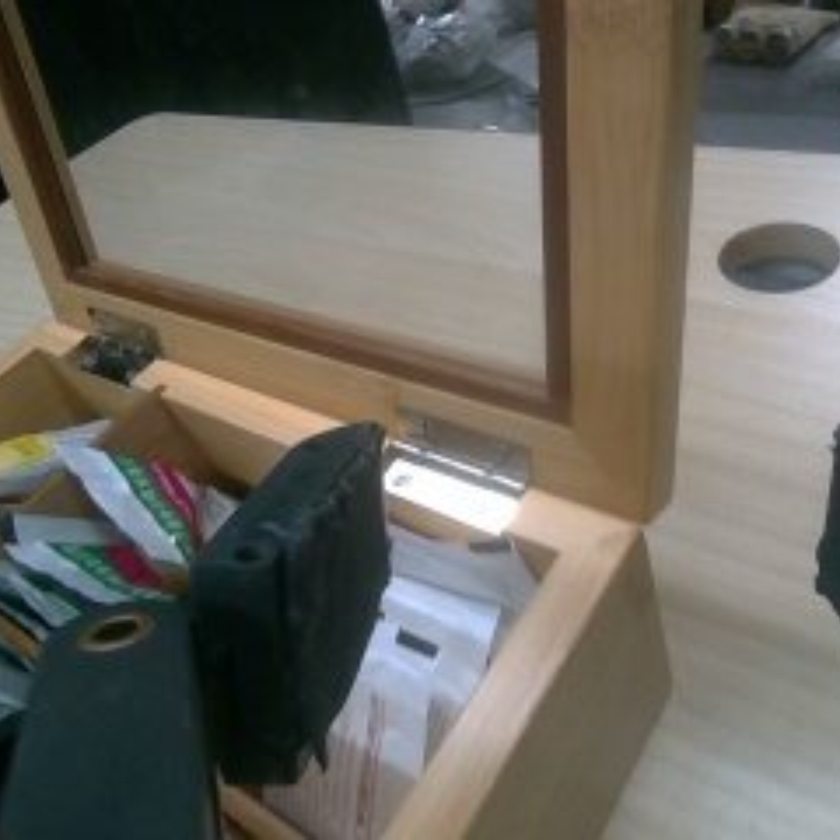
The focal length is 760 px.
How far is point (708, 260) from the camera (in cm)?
32.8
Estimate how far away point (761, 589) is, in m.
0.218
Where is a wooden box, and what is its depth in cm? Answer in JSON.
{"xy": [267, 372], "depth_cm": 20.3}
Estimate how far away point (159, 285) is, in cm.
22.4
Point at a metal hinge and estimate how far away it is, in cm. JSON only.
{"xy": [124, 344], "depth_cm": 23.9}
